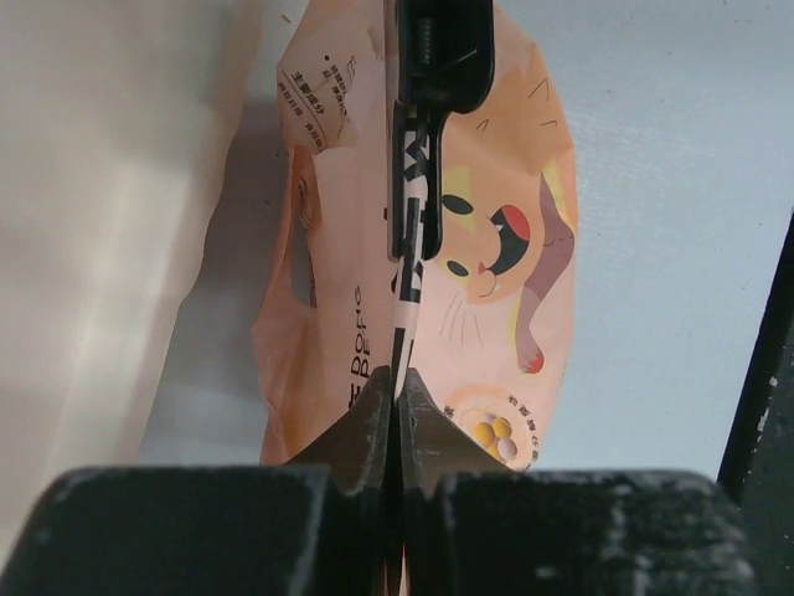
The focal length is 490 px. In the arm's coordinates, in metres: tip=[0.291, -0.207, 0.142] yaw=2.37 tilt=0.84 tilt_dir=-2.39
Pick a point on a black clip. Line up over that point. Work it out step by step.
Black clip: pixel (444, 36)
Spot straight below the gripper: (385, 322)
Error right in the picture ≈ 0.011 m
Error up in the picture ≈ 0.082 m
Picture right, in the arm's axes = (cos(yaw), sin(yaw)) = (cos(2.37), sin(2.37)) = (-0.717, 0.697)
Picture up, in the arm's axes = (-sin(yaw), cos(yaw)) = (-0.697, -0.717)
Move = error right × picture right + error up × picture up = 0.011 × (-0.717, 0.697) + 0.082 × (-0.697, -0.717) = (-0.065, -0.051) m
Target = tip + move = (0.291, -0.207) + (-0.065, -0.051) = (0.226, -0.258) m
Length of the move = √((-0.065)² + (-0.051)²) = 0.083 m
Lined up to begin with (within 0.02 m)? 0.083 ≥ 0.02, so no
